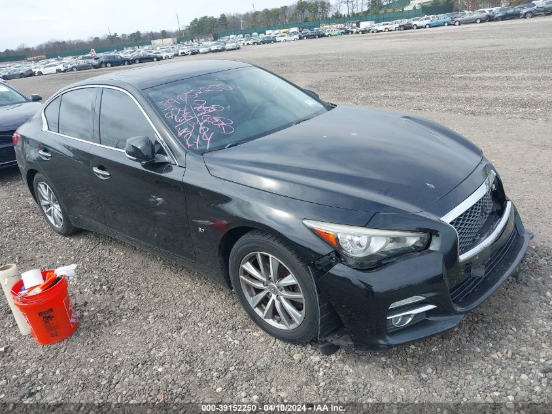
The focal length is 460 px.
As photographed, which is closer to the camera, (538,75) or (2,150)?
(2,150)

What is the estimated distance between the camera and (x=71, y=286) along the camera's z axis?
14.2 feet

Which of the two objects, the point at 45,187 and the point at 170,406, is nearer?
the point at 170,406

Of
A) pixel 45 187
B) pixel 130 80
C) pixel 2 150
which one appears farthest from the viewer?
pixel 2 150

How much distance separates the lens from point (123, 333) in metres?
3.55

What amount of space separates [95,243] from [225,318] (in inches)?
90.3

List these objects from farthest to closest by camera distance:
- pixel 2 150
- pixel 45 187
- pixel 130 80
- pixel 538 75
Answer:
1. pixel 538 75
2. pixel 2 150
3. pixel 45 187
4. pixel 130 80

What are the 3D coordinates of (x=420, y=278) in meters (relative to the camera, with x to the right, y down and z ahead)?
(0.79, 0.39, 2.53)

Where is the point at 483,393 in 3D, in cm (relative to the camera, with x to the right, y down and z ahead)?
(114, 103, 256)

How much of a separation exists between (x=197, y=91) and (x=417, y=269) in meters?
2.39

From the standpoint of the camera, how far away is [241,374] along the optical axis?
9.71 feet

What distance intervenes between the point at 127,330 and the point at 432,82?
11476mm

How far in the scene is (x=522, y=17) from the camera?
46452 mm

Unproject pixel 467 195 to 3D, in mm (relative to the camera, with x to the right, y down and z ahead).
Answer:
(1186, -69, 2868)

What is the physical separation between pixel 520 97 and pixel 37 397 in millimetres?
9964

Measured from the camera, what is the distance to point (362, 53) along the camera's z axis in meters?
26.1

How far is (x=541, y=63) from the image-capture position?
1421cm

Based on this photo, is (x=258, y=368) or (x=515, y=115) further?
(x=515, y=115)

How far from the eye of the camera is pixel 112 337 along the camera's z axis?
351 cm

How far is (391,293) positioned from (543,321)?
1.25 meters

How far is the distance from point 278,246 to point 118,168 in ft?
5.71

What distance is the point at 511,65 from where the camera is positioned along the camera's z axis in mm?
14534

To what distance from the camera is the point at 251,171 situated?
306cm
